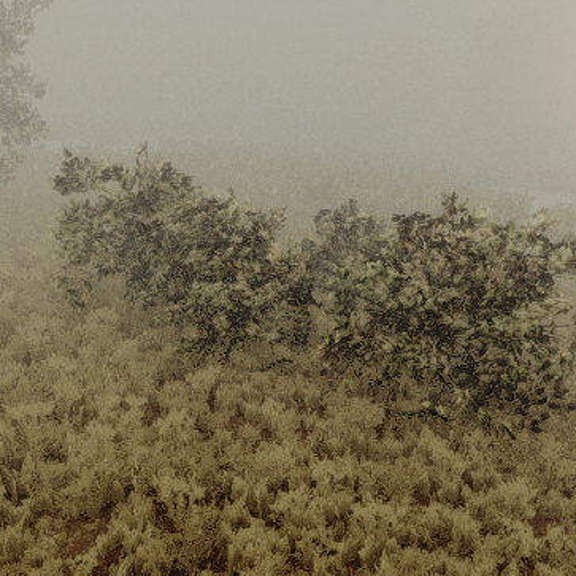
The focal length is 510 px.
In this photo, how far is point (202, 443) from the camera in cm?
778

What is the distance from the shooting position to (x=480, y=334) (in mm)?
8537

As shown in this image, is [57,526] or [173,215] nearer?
[57,526]

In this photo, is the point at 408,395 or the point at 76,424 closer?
the point at 76,424

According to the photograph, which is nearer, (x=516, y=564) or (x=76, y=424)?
(x=516, y=564)

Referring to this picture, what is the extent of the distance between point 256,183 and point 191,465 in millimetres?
23839

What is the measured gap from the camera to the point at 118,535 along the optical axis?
597 cm

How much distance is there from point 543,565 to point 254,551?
10.2ft

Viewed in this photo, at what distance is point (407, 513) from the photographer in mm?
6201

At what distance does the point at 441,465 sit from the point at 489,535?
159cm

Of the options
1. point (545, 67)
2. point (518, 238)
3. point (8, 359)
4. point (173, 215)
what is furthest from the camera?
point (545, 67)

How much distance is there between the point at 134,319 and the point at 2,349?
7.73 feet

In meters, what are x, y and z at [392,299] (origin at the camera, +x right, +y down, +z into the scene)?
(1.79, 0.16, 8.53)

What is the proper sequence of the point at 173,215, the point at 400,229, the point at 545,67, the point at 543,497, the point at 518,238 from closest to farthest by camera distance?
the point at 543,497
the point at 518,238
the point at 400,229
the point at 173,215
the point at 545,67

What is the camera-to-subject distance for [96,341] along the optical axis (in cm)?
948

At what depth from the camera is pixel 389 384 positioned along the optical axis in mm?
8895

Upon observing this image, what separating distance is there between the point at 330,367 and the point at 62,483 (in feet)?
13.4

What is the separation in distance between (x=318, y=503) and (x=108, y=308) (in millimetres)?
6807

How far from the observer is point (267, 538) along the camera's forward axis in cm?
578

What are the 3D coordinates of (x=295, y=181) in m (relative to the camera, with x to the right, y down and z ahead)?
(0.52, -6.23, 28.91)

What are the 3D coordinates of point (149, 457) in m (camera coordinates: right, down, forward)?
(-1.76, 2.15, 6.89)
